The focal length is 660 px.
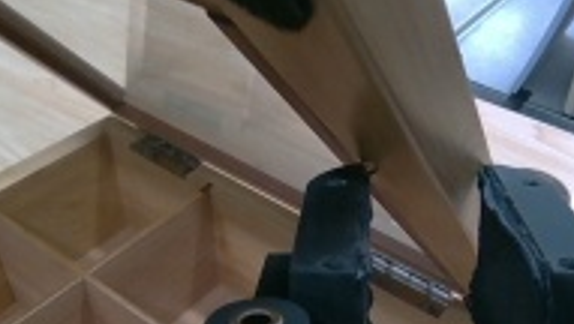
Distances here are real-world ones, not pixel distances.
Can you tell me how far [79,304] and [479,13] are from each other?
6.990 ft

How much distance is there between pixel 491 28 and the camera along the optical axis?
6.899 feet

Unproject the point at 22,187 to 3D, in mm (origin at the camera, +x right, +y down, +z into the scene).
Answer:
(-118, 12, 314)

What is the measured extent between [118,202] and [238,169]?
0.088m

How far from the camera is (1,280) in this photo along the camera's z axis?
325 millimetres

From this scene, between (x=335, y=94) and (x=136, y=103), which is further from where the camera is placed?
(x=136, y=103)

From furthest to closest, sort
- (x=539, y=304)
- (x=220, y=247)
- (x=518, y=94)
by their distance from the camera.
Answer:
(x=518, y=94), (x=220, y=247), (x=539, y=304)

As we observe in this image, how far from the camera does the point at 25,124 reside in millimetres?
476

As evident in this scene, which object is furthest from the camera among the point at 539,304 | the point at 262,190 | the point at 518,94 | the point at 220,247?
the point at 518,94

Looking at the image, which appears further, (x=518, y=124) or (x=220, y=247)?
(x=518, y=124)

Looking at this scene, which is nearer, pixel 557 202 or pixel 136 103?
pixel 557 202

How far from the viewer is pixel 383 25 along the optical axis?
0.075 m

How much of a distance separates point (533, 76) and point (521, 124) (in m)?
1.399

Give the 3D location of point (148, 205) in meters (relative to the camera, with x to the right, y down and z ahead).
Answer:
(-0.070, 0.023, 0.349)

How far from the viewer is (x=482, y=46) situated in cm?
200.3

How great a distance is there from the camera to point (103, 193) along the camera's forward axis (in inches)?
13.97

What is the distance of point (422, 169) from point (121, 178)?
10.55 inches

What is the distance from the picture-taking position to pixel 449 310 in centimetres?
24.5

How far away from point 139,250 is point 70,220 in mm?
77

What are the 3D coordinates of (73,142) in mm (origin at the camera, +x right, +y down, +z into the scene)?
(-102, -9, 334)

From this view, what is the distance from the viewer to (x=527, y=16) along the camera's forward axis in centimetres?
217.6

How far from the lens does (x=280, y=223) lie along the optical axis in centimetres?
28.5

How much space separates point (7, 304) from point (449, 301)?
21.6 centimetres
